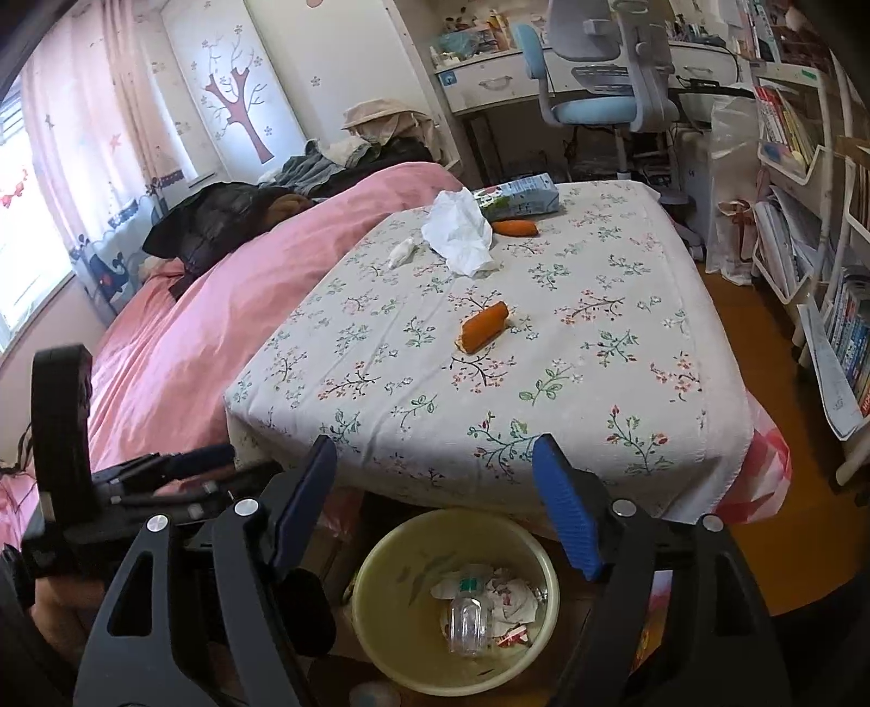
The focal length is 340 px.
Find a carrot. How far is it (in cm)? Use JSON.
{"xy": [488, 322], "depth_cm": 26.5}
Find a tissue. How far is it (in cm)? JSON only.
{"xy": [457, 231], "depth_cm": 39.8}
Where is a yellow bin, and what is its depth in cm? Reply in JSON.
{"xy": [397, 617], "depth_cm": 33.3}
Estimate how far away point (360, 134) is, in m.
1.078
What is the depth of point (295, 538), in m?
0.070
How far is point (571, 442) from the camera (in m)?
0.174
